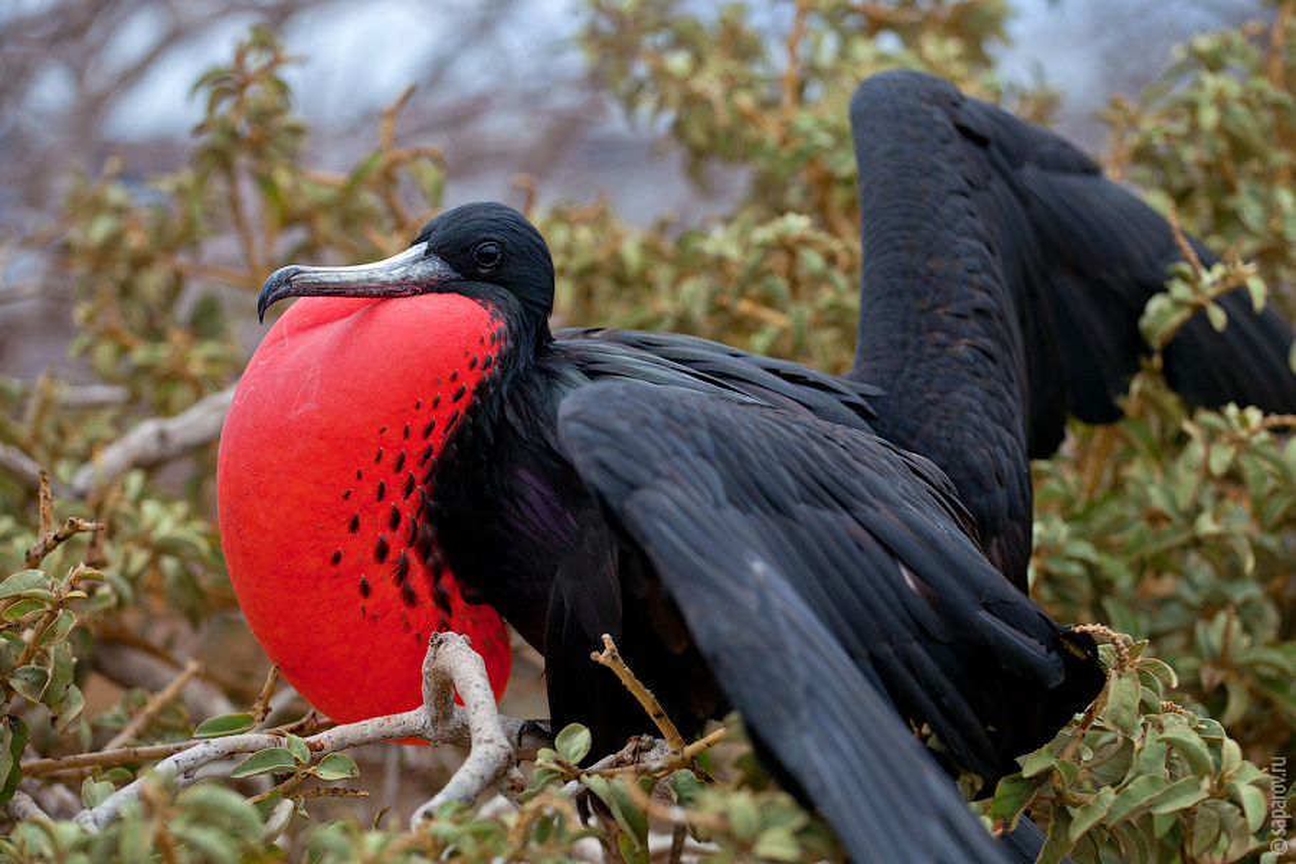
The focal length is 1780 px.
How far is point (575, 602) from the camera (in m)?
1.093
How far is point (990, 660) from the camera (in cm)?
100.4
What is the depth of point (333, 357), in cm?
107.2
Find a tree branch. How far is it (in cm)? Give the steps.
Position in the image: (383, 729)
Edges: (77, 820), (530, 725)
Size in pixels = √((530 − 77)² + (820 − 725)²) = 463 px
Real size ≈ 25.5 cm
Distance from the camera = focal length × real size ÷ size in pixels = 1780 × 25.5 ÷ 463 = 98.0 cm
